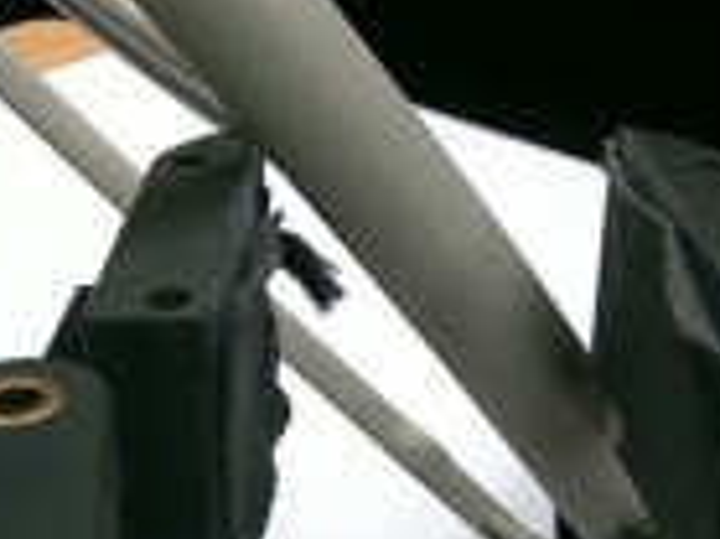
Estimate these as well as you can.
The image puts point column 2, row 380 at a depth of 8 centimetres.
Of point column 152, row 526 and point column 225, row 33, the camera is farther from point column 225, row 33.
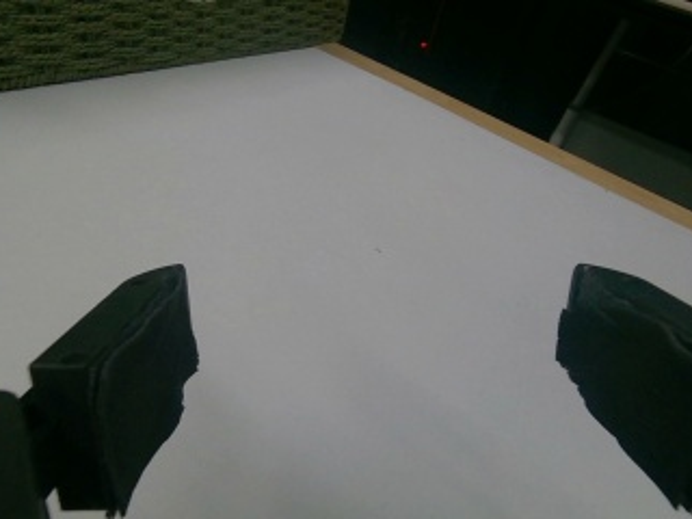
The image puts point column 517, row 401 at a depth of 20 centimetres.
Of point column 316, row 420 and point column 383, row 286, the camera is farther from point column 383, row 286.
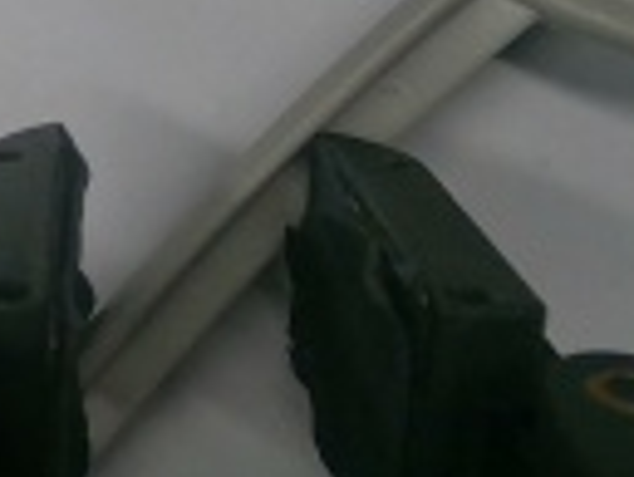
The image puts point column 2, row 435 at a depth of 7 centimetres.
